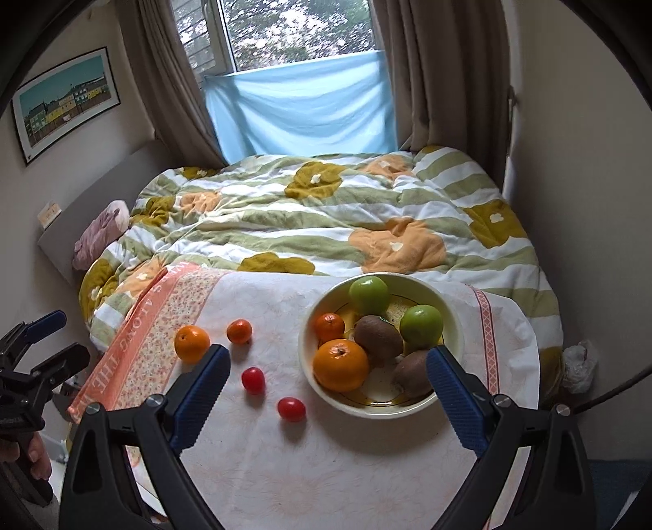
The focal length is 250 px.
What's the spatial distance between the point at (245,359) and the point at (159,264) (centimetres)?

The distance is about 79.6 centimetres.

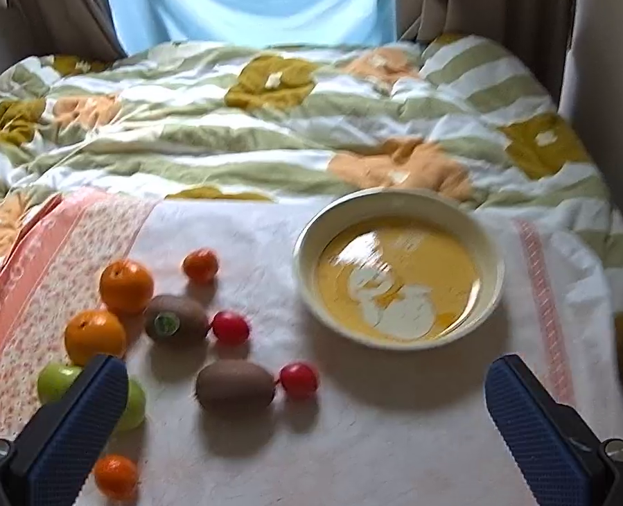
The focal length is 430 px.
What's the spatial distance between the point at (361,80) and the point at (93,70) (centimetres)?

The distance is about 109.7 centimetres.

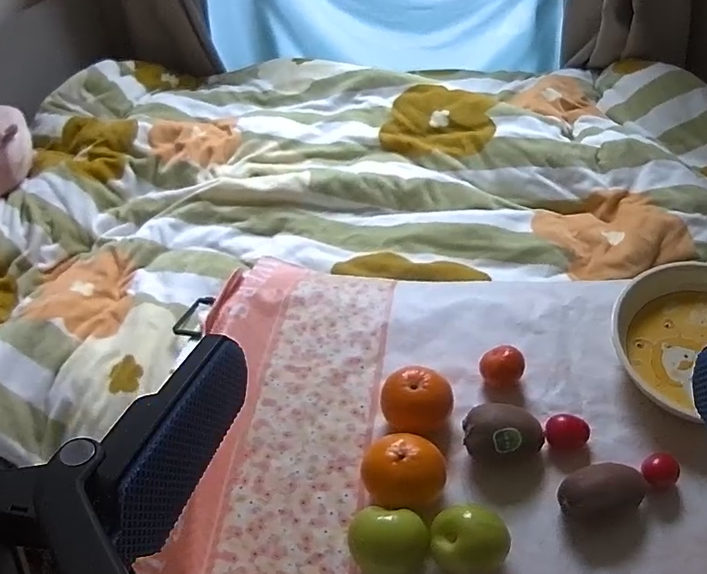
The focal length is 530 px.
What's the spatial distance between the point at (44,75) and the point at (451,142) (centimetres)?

The distance is about 114.1 centimetres.

